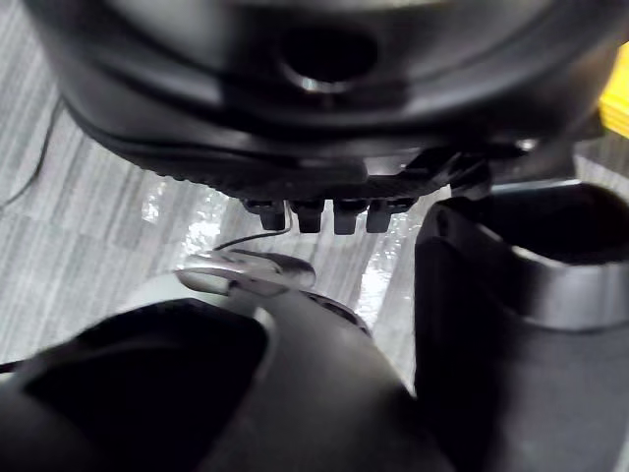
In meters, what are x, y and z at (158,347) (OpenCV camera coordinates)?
(-0.038, 0.021, 0.066)

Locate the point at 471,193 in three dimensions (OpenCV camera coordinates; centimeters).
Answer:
(2.8, -1.1, 5.7)

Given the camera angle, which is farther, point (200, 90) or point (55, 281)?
point (55, 281)

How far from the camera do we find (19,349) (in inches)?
24.52

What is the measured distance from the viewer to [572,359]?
4.3 cm

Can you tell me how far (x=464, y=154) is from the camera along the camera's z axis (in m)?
0.054

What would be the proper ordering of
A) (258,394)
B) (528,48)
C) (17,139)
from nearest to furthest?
(528,48)
(258,394)
(17,139)

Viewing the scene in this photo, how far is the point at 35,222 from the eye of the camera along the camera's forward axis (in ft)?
1.983

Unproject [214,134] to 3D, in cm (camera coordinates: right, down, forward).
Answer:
(-2.0, -2.1, 5.2)

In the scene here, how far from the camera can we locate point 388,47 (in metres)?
0.040

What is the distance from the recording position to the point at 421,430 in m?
0.059

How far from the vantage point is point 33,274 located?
612 millimetres

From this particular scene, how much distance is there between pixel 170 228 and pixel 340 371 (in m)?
0.652

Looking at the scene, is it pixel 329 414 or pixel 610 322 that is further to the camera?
pixel 329 414

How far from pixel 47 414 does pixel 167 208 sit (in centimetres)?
66.1

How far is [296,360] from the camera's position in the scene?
7.4 centimetres

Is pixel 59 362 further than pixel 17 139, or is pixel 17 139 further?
pixel 17 139

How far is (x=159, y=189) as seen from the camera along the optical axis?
24.41 inches

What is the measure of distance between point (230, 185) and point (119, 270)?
69.2cm

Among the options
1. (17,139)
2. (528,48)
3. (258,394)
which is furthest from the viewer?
(17,139)

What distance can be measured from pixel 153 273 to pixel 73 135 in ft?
1.070

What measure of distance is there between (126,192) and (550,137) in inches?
29.03

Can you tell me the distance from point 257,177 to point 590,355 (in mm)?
68
